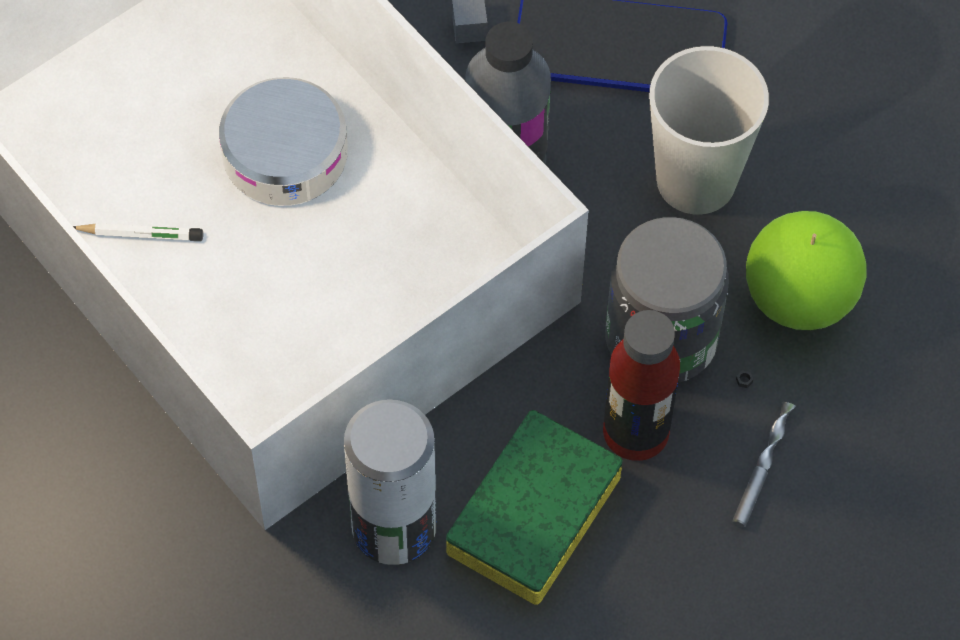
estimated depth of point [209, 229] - 1.7 meters
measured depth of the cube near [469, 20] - 1.8 meters
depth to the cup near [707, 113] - 1.7 meters
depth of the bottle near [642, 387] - 1.6 meters
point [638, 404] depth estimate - 1.6 meters
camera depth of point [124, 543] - 1.6 meters
